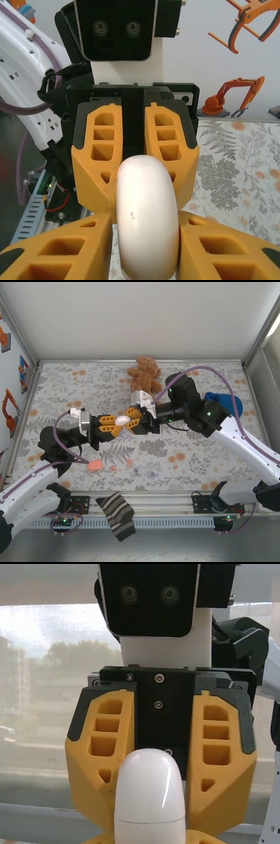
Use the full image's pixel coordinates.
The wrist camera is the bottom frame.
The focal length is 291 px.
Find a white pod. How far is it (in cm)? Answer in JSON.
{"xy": [148, 829], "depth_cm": 7.4}
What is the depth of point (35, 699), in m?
0.85
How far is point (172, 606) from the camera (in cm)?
13.1
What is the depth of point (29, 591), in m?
0.81
